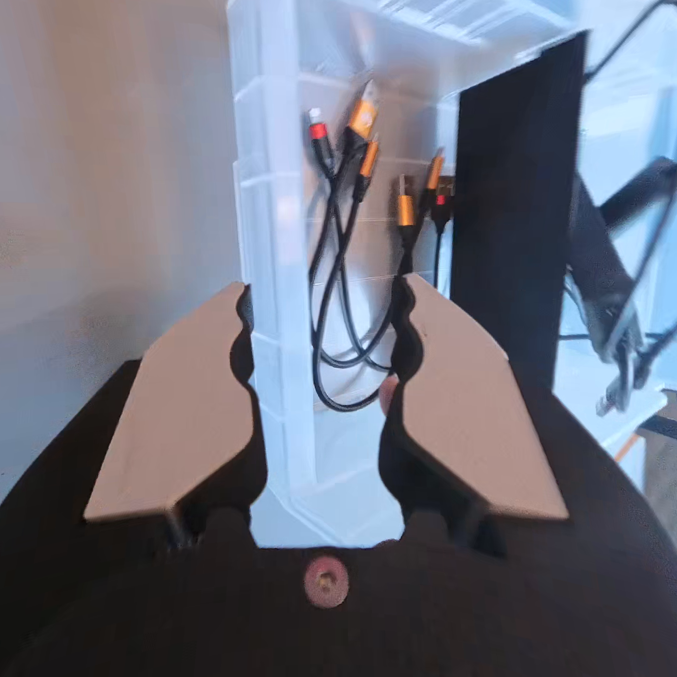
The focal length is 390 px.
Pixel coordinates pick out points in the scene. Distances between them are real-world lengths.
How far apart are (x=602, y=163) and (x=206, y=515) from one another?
0.435 metres

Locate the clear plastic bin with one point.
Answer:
[264, 197]

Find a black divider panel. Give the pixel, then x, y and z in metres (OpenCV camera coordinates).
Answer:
(514,197), at (0.097, -0.079, 0.211)

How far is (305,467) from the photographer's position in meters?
0.168

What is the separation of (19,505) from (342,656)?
5.5 centimetres

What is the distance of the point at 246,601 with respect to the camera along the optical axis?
0.050 meters

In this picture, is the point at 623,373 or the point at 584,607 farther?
the point at 623,373

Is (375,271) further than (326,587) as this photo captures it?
Yes

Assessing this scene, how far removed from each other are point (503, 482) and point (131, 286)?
0.154 m

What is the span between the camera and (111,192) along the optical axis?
0.483ft

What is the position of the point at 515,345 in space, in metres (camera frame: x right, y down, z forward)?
(0.101, 0.002, 0.227)

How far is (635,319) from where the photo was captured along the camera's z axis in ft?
0.638

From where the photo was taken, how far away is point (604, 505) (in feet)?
0.216

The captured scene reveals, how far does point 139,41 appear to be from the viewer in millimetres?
141

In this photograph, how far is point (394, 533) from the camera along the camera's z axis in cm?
17.4

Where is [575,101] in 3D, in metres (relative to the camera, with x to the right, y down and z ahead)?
(0.111, -0.113, 0.177)

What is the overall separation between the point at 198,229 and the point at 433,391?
0.134 metres

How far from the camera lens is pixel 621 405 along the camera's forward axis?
0.672 feet
